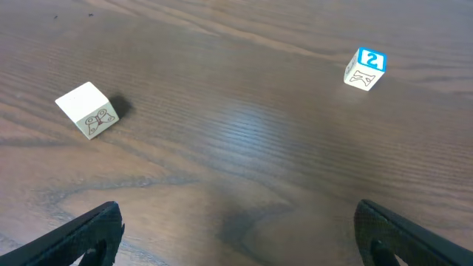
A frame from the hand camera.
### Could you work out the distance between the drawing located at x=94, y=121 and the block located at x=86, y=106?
about 1.4 centimeters

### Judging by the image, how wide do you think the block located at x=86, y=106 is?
about 3.0 centimeters

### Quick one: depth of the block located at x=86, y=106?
about 19.0 centimeters

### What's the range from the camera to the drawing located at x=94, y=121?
about 19.7 centimeters

